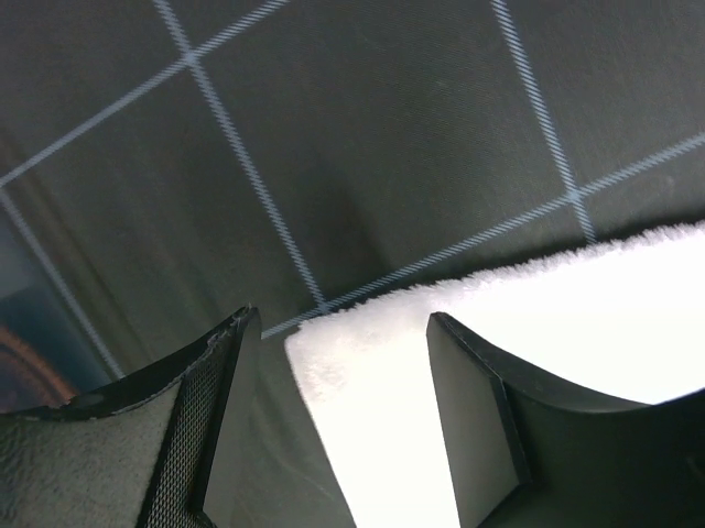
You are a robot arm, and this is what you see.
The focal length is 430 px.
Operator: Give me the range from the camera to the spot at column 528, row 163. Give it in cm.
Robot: 15.5 cm
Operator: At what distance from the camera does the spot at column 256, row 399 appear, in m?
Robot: 0.195 m
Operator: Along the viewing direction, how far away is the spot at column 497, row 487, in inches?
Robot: 3.2 in
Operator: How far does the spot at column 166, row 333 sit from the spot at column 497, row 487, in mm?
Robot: 156 mm
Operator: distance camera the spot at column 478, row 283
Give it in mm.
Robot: 167 mm
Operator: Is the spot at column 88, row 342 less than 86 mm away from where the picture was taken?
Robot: no
